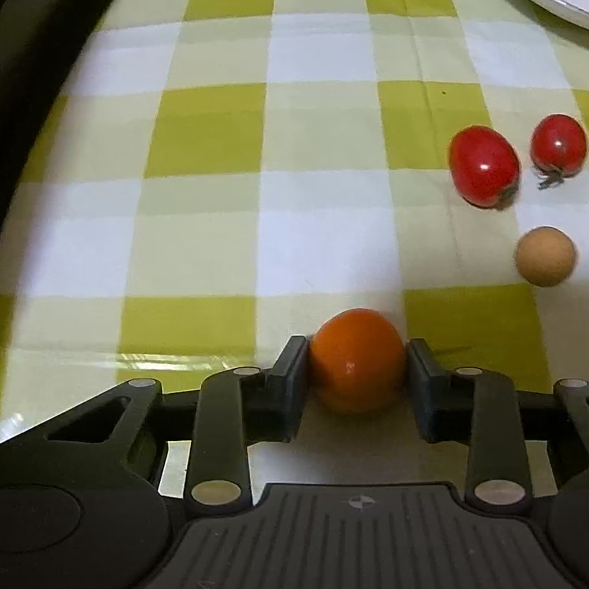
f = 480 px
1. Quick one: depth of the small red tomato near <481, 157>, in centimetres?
19.2 centimetres.
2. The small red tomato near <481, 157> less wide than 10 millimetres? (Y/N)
N.
